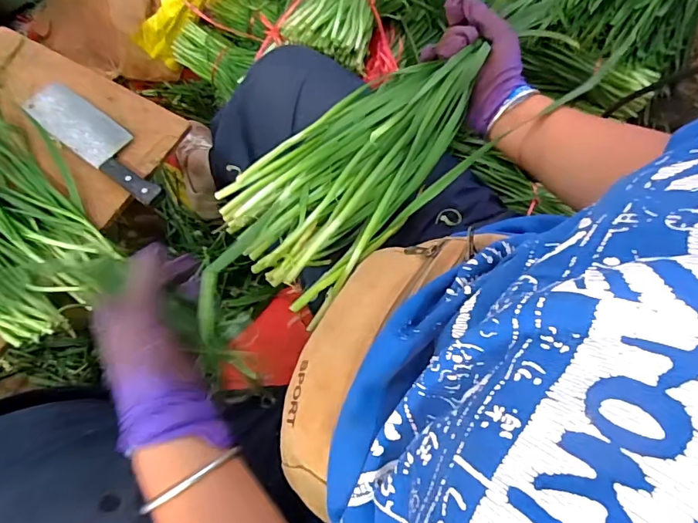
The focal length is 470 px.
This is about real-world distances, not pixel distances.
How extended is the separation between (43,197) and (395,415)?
1.931ft

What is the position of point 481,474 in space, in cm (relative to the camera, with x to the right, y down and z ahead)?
(4.6, 7.5, 16.3)

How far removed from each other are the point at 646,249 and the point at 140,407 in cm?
28.6

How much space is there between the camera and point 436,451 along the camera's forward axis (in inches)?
7.50

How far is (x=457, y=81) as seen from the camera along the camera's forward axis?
1.430 feet

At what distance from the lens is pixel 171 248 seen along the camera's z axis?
79.6cm

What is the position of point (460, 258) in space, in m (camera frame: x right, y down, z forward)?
(0.075, -0.002, 0.311)

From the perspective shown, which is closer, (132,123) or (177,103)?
(132,123)

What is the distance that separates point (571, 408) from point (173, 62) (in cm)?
105.9

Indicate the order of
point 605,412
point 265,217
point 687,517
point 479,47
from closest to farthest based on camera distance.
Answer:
point 687,517 → point 605,412 → point 265,217 → point 479,47

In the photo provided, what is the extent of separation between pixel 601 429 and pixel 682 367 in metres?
0.03

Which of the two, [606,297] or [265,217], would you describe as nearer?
[606,297]

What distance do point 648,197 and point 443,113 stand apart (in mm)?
258

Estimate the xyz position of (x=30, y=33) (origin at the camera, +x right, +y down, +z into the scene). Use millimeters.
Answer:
(-760, -544, 1110)

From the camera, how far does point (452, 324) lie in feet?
0.88

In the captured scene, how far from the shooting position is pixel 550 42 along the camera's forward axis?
32.59 inches

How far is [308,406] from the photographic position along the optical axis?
292mm

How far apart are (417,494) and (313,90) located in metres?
0.44

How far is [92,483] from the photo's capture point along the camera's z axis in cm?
32.3

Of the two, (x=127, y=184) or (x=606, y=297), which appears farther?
(x=127, y=184)

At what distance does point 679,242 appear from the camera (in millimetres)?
177

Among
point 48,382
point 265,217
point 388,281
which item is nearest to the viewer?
point 388,281

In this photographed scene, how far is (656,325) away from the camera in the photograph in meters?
0.16
